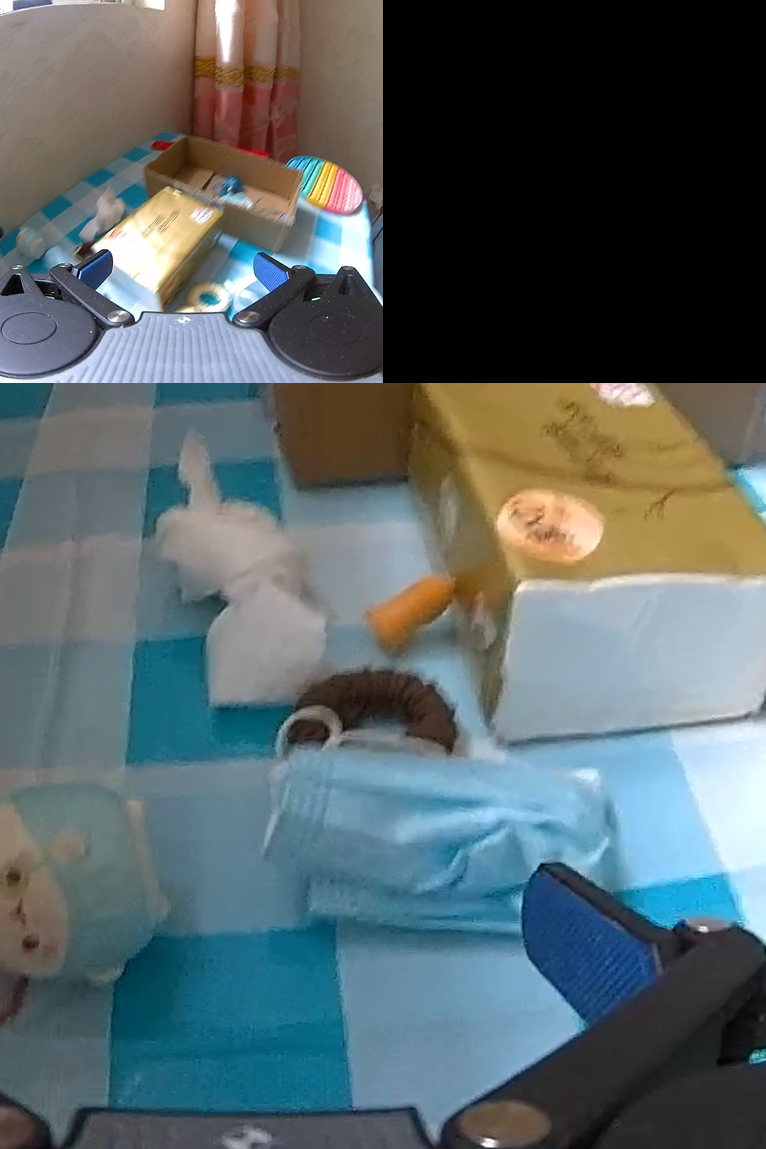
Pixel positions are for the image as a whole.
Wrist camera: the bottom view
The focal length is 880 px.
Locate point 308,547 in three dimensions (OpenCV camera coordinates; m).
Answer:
(-0.027, -0.081, 0.319)

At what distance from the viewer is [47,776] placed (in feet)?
0.794

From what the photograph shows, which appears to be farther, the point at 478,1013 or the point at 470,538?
the point at 470,538

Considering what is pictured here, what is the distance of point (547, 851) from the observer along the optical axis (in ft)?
0.657

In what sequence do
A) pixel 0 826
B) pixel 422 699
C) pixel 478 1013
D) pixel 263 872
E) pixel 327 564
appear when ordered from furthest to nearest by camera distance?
pixel 327 564 → pixel 422 699 → pixel 263 872 → pixel 478 1013 → pixel 0 826

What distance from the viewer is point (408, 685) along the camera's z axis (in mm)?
256

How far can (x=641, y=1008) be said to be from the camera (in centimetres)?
8.4

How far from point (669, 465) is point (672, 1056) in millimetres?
229

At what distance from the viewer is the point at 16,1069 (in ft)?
0.605

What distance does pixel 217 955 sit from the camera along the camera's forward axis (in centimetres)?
21.1

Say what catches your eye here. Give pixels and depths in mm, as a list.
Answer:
- gold tissue box (597, 533): 231 mm
- brown hair scrunchie (379, 704): 258 mm
- folded blue face mask (433, 839): 202 mm

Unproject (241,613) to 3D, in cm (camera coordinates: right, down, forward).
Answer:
(-4.2, -4.5, 25.6)

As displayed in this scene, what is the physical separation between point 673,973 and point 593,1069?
2.5cm

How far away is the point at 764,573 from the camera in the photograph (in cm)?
22.8

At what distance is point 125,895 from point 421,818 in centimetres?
6.9

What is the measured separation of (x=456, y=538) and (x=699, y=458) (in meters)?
0.088

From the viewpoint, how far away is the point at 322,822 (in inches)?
7.85

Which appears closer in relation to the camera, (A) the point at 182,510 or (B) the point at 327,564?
(A) the point at 182,510
